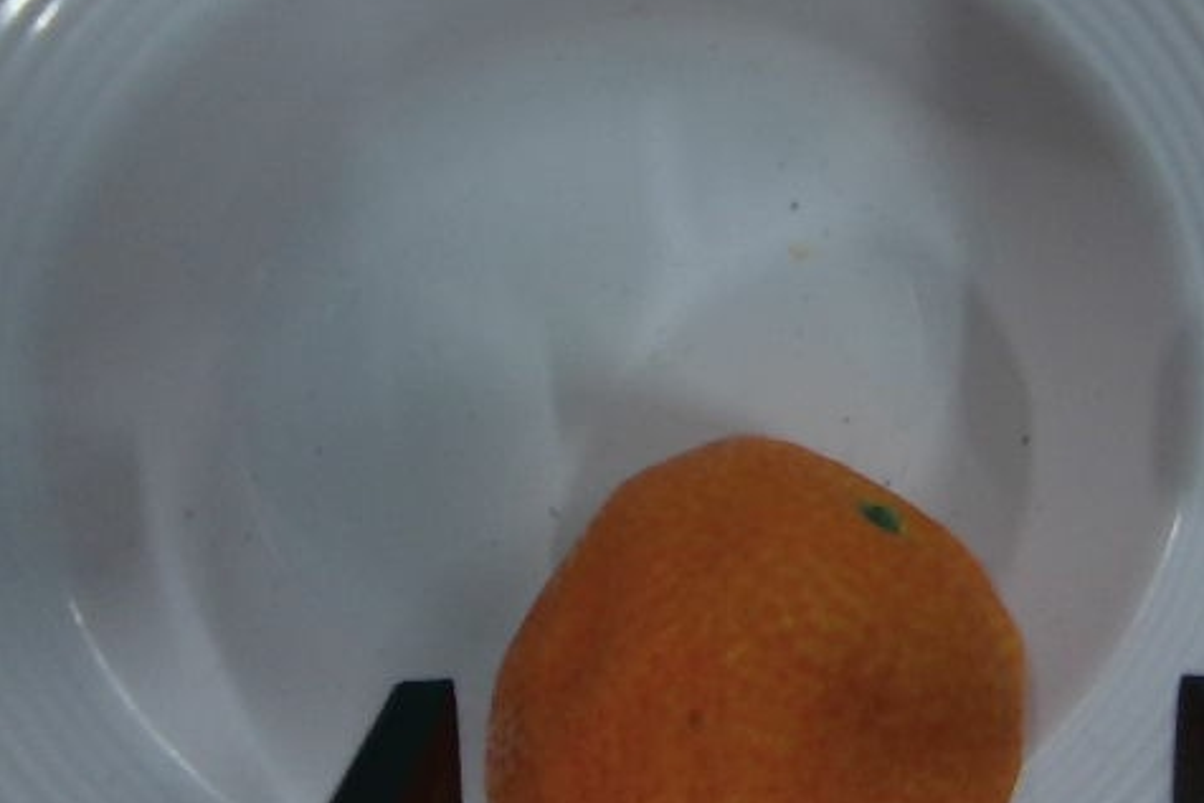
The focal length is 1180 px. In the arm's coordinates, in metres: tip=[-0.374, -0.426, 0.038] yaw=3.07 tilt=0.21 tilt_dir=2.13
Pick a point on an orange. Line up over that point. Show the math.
Orange: pixel (761, 687)
Going straight down, the gripper lands at: (805, 709)
Gap right in the image: about -0.008 m
Gap up in the image: about 0.016 m
Image right, in the arm's axes = (cos(yaw), sin(yaw)) = (cos(3.07), sin(3.07)) = (-0.997, 0.072)
Image up, in the arm's axes = (-sin(yaw), cos(yaw)) = (-0.072, -0.997)
Move = gap right * image right + gap up * image up = -0.008 * (-0.997, 0.072) + 0.016 * (-0.072, -0.997) = (0.007, -0.017) m
New position = tip + move = (-0.374, -0.426) + (0.007, -0.017) = (-0.367, -0.443) m
Distance to move = sqrt(0.007^2 + (-0.017)^2) = 0.018 m
Lined up to begin with (within 0.02 m)? 0.018 < 0.02, so yes
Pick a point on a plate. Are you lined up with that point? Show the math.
Plate: pixel (457, 94)
Going straight down, the gripper lands at: (805, 709)
Gap right in the image: about -0.043 m
Gap up in the image: about 0.081 m
Image right, in the arm's axes = (cos(yaw), sin(yaw)) = (cos(3.07), sin(3.07)) = (-0.997, 0.072)
Image up, in the arm's axes = (-sin(yaw), cos(yaw)) = (-0.072, -0.997)
Move = gap right * image right + gap up * image up = -0.043 * (-0.997, 0.072) + 0.081 * (-0.072, -0.997) = (0.037, -0.084) m
New position = tip + move = (-0.374, -0.426) + (0.037, -0.084) = (-0.337, -0.510) m
Distance to move = sqrt(0.037^2 + (-0.084)^2) = 0.092 m
Lined up (within 0.02 m)? 0.092 >= 0.02, so no
